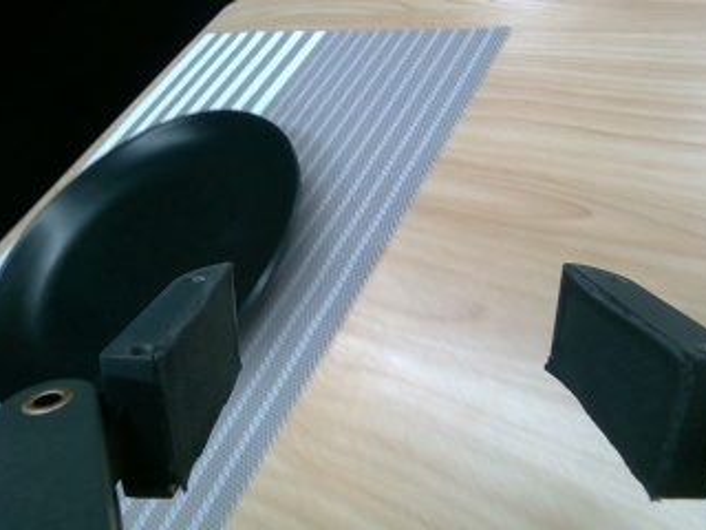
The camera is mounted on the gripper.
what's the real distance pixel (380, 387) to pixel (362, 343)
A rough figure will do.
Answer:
23 mm.
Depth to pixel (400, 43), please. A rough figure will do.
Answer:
338 mm.
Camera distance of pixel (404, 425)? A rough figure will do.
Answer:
190 mm.
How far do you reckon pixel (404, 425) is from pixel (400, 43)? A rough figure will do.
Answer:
265 mm.
